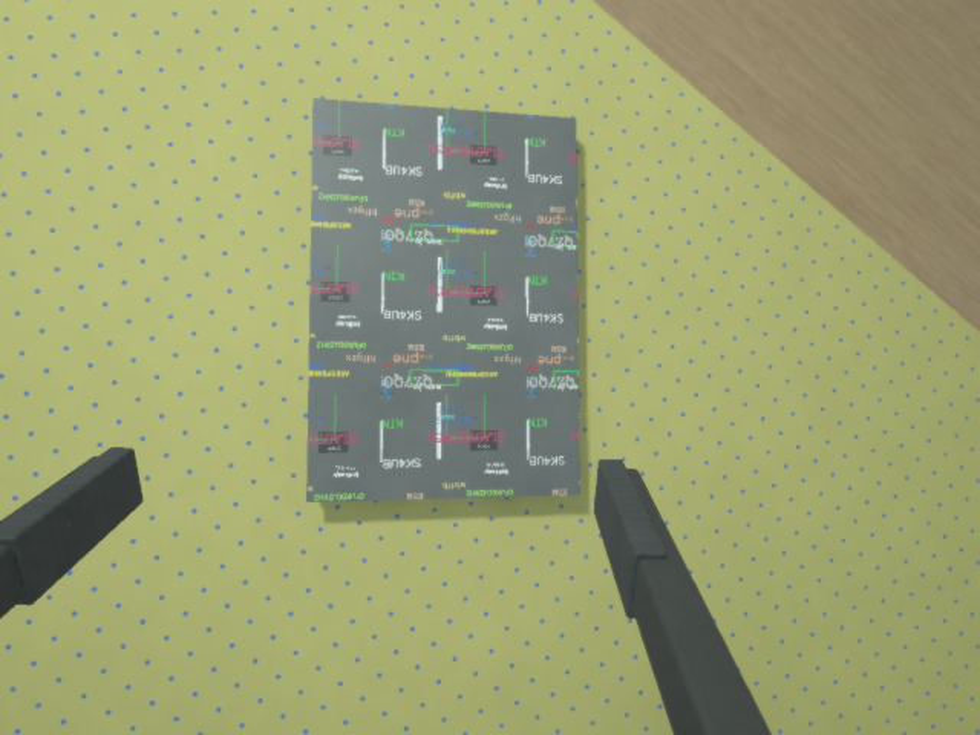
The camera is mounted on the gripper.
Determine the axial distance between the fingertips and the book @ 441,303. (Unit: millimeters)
188
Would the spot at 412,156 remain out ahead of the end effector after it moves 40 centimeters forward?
no
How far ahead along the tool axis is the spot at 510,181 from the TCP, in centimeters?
21.9
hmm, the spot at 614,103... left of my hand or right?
right
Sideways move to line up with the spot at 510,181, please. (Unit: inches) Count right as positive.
1.5
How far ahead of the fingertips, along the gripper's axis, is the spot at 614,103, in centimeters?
26.5
